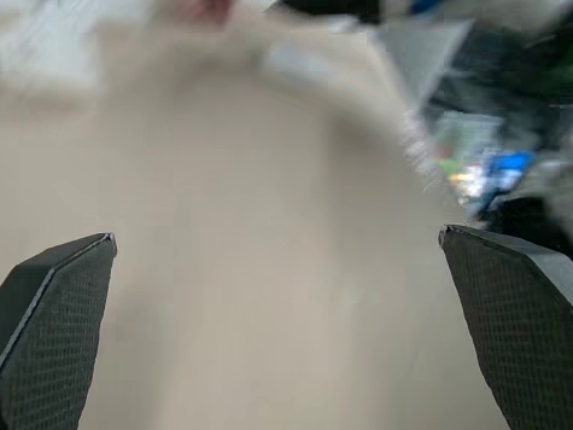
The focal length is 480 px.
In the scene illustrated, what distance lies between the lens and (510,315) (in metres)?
0.081

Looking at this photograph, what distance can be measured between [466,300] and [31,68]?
0.257 metres

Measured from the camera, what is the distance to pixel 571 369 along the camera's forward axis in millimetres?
68

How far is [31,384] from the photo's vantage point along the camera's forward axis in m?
0.062

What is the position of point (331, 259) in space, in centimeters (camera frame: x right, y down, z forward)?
(2.2, 2.2, 24.1)

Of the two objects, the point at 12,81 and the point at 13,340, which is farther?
the point at 12,81

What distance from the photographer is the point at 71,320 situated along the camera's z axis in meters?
0.075

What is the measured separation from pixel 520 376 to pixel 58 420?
72 mm

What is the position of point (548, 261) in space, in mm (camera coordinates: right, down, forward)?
(40, 7, 76)

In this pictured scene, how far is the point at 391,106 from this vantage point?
1.564 ft

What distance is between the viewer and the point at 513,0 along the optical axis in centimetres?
37.3

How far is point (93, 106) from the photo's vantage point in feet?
0.886

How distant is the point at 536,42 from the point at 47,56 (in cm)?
36.1

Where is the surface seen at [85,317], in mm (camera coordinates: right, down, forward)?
(-35, 18, 80)

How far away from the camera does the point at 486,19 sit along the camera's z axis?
1.286 feet

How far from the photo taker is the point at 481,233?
0.094m

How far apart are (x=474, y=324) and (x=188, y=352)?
105 millimetres

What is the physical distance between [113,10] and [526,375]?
39.5 centimetres
